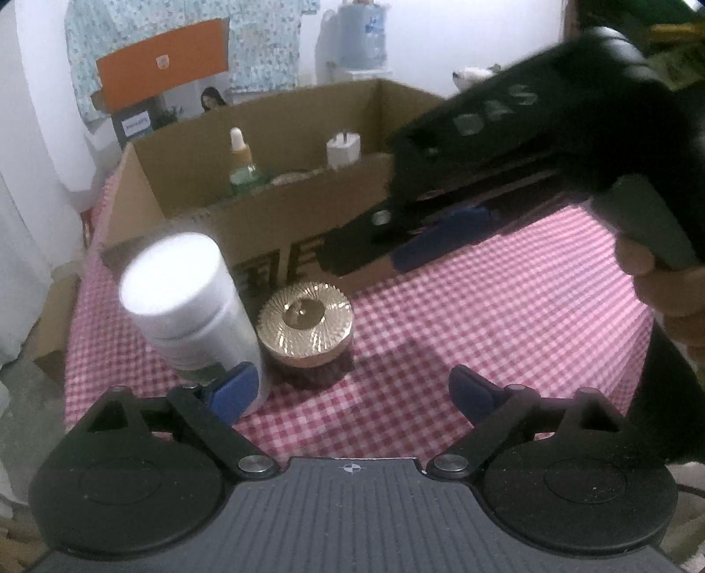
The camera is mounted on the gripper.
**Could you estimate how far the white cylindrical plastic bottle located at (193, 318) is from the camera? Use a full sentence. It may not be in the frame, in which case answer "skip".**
From the viewpoint of this photo, the white cylindrical plastic bottle located at (193, 318) is 11.3 cm away.

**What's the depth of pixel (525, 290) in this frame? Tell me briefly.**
Pixel (525, 290) sits 24.5 cm from the camera.

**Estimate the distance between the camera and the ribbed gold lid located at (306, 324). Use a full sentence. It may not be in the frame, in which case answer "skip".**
As far as I can tell, the ribbed gold lid located at (306, 324) is 17.6 cm from the camera.

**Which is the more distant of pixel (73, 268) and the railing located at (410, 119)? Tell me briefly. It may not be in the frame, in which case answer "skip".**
skip

